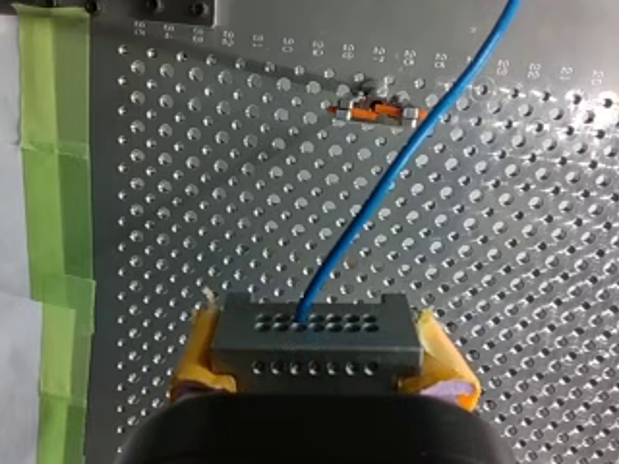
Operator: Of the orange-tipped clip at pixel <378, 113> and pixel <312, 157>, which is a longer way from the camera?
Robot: pixel <312, 157>
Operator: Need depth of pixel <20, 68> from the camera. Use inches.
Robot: 16.0 inches
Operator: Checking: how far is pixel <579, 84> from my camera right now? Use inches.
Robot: 14.9 inches
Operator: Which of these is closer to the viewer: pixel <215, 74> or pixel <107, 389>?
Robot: pixel <215, 74>
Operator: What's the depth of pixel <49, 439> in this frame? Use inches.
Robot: 19.3 inches
